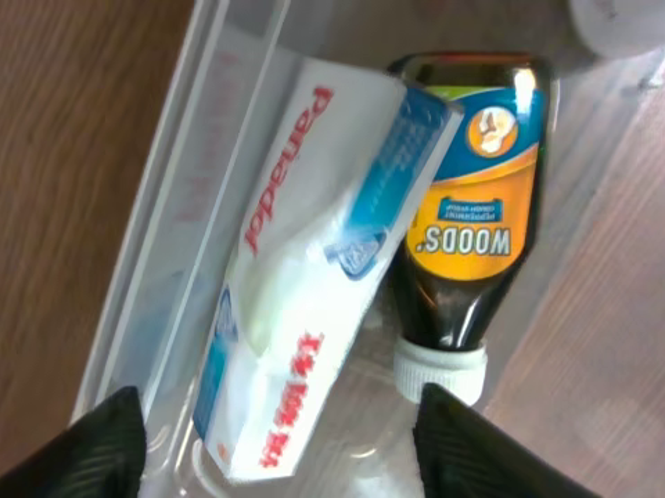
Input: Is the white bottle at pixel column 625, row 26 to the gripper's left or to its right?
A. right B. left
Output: A
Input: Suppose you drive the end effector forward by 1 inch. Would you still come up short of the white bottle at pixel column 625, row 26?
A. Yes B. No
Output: A
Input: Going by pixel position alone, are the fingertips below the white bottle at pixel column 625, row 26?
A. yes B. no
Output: A
